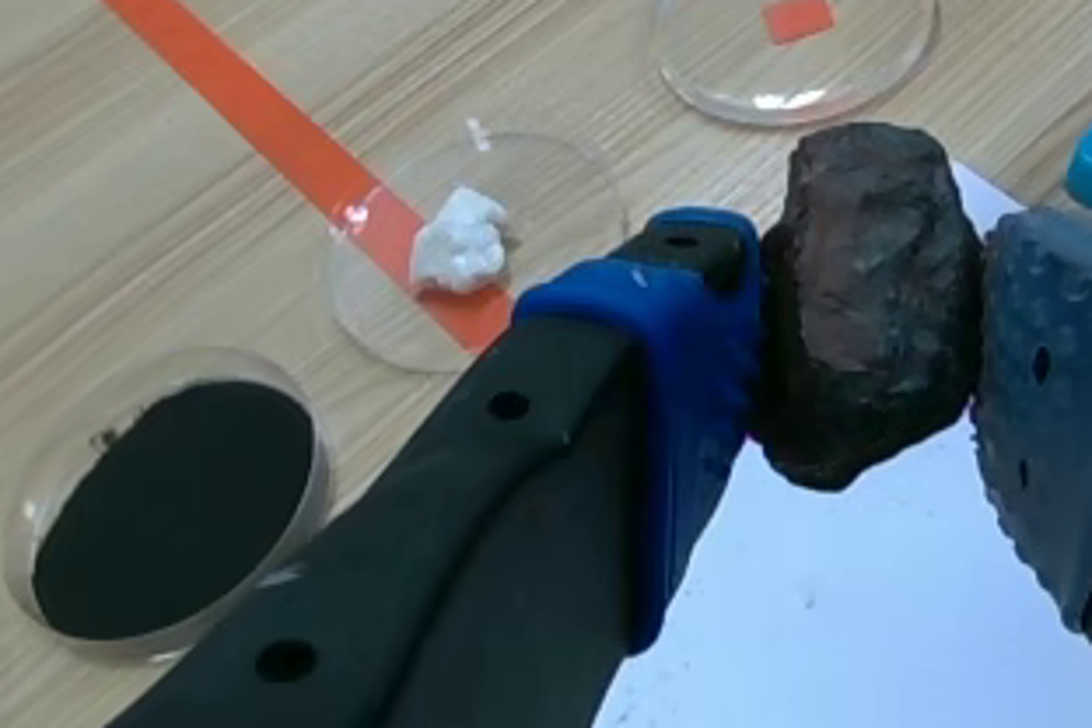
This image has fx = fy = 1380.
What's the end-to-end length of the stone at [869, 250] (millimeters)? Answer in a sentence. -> The longest measurement of the stone at [869, 250] is around 33 millimeters.
